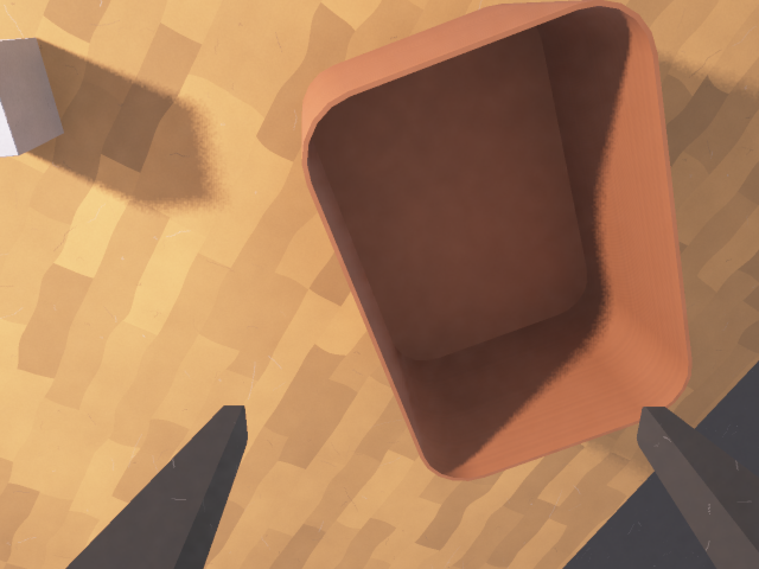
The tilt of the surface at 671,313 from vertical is 0 deg.
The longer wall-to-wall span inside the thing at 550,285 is 0.162 metres.
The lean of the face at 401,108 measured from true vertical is 90 deg.
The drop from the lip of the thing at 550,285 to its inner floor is 0.091 metres.
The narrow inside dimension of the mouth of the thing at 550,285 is 0.112 metres.
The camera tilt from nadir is 26 deg.
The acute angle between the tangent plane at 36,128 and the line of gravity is 0 deg.
